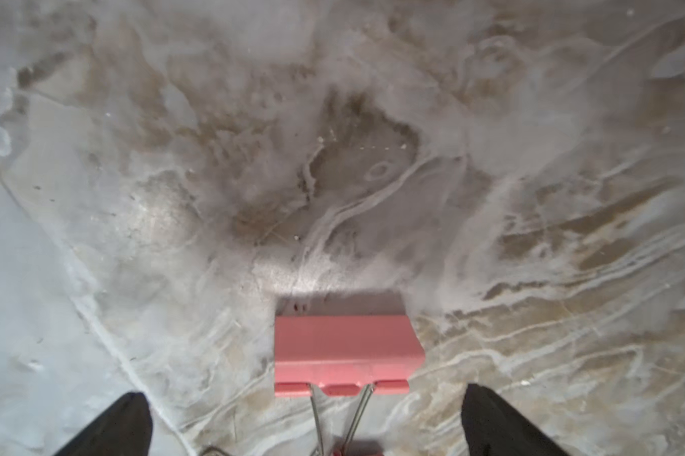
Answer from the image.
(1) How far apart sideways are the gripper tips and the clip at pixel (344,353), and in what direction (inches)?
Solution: right: 0.5
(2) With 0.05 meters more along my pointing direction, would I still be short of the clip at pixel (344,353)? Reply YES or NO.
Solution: NO.
